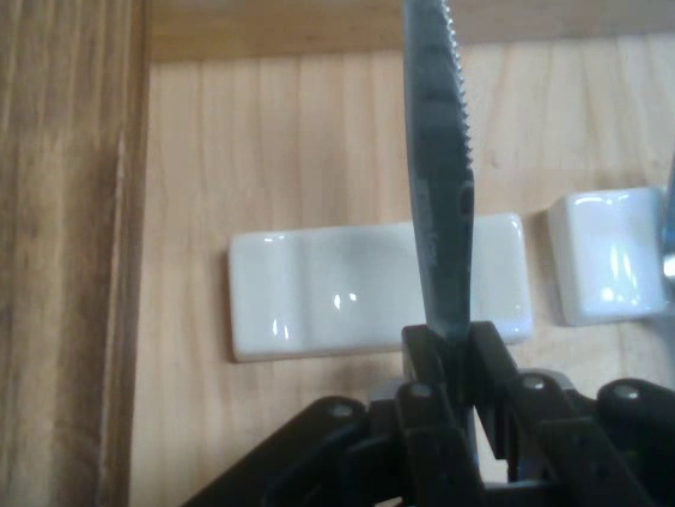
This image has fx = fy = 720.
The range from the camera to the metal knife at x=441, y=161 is 15.7 cm.
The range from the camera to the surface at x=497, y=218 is 25.1 cm.
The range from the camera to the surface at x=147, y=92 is 18.8 cm.
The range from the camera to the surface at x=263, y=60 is 28.8 cm.
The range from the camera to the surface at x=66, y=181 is 16.6 cm.
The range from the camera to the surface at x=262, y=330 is 24.7 cm.
